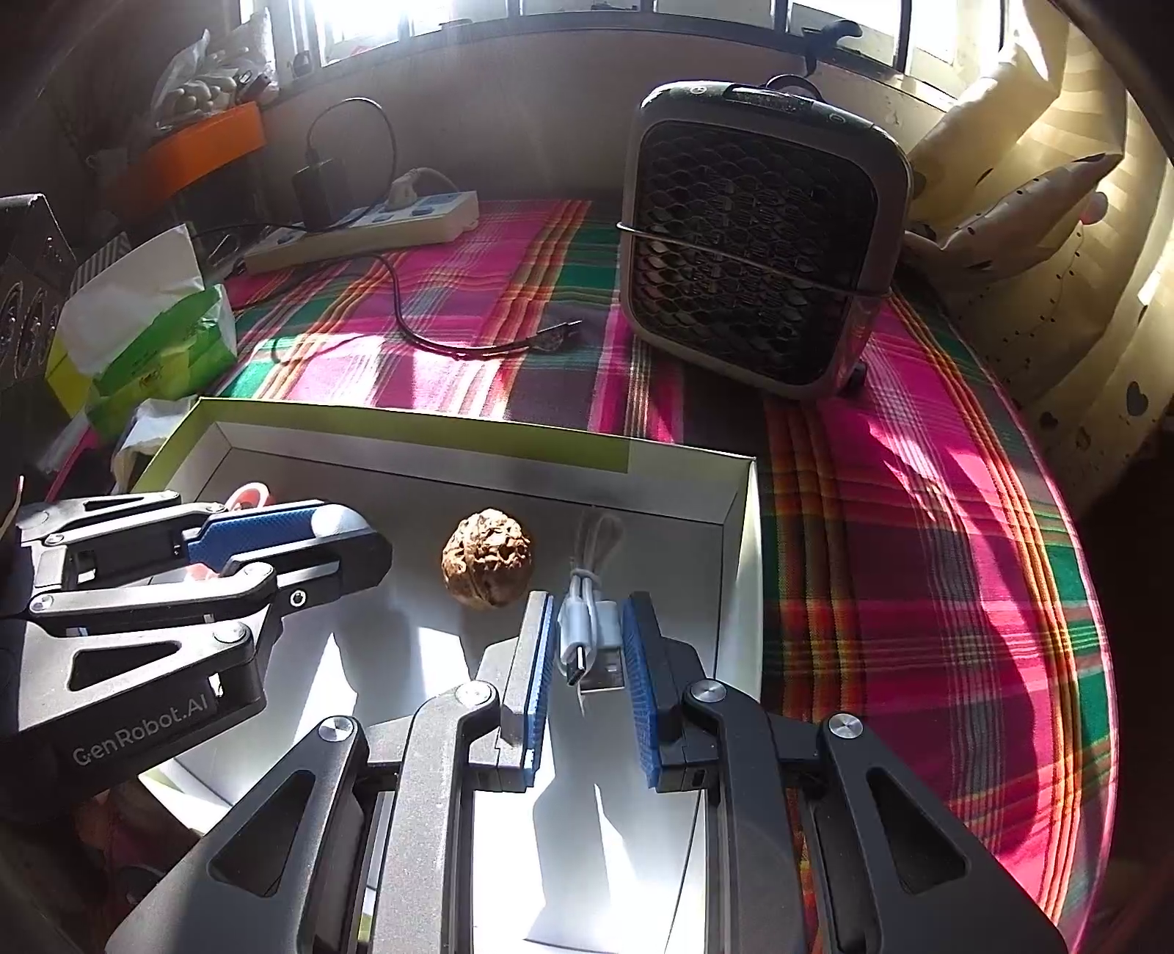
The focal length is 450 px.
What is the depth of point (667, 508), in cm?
14.9
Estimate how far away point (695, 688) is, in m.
0.079
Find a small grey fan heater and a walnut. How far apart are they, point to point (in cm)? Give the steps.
Small grey fan heater: pixel (764, 203), depth ≈ 12.9 cm
Walnut: pixel (486, 561), depth ≈ 12.0 cm
Offset across the image ≈ 15.3 cm
Depth offset = 12.9 - 12.0 = 0.9 cm
Distance = sqrt(offset across the image^2 + depth offset^2) = sqrt(15.3^2 + 0.9^2) = 15.3 cm
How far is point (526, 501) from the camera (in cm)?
15.7
